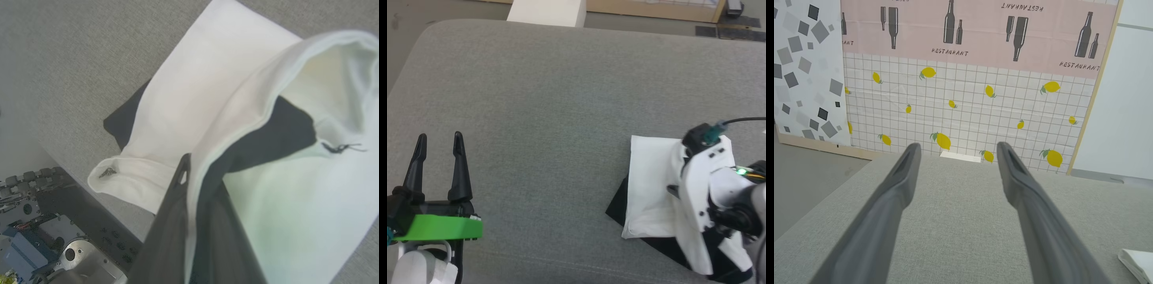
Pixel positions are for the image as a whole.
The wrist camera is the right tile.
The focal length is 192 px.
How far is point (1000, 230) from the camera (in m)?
0.309
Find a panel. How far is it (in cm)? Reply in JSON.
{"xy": [975, 35], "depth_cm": 86.9}
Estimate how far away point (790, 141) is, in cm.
128.7
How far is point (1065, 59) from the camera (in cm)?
84.3
